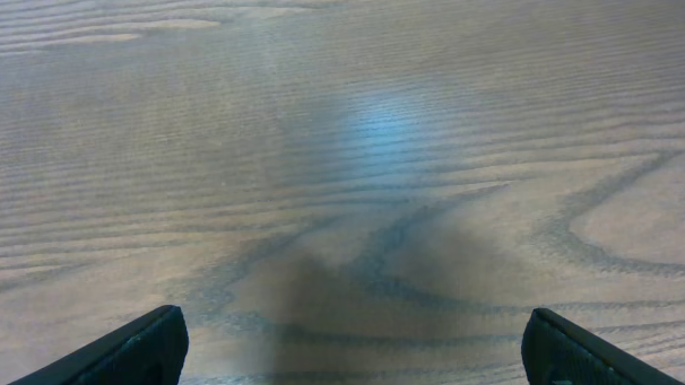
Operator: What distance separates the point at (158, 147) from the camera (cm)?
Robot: around 24.3 cm
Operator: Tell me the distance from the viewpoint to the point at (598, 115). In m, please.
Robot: around 0.236 m
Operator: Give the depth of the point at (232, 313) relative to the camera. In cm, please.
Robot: around 19.5 cm
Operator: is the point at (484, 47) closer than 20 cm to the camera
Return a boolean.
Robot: false
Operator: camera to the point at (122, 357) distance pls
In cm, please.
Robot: around 7.2 cm
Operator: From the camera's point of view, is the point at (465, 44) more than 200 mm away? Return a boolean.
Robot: true
